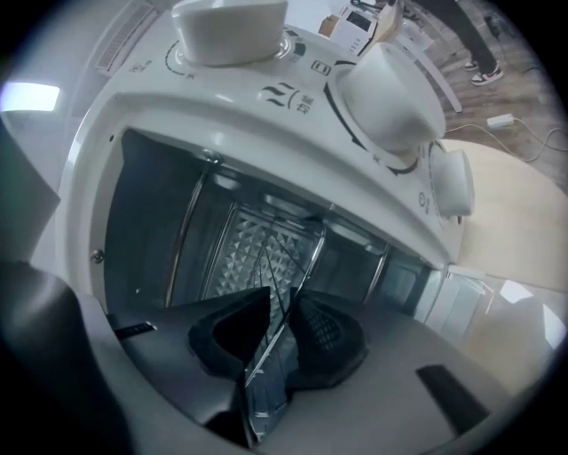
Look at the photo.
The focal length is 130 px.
**The spot at (282, 260) is how far from the camera? (Unit: cm) Roughly is fine.**
Around 29 cm.

**Tell me if the spot at (284, 235) is nearer to the camera than 64 cm.**
Yes.

**Given 20 cm, is the spot at (228, 284) nearer the camera than that?**
No.

**Could you estimate how far the spot at (231, 283) is from the camera? (Unit: cm) Roughly is fine.**
Around 28 cm.

**Tell me the distance from the viewpoint to the spot at (302, 251). (Unit: cm) Roughly is fine.**
Around 30 cm.

**How far away does the spot at (264, 271) sit from the point where this was shot? (Unit: cm) Roughly is fine.**
Around 29 cm.

**Determine the distance from the spot at (250, 262) to the spot at (228, 284). (Unit: cm) Roughly is fine.**
Around 7 cm.

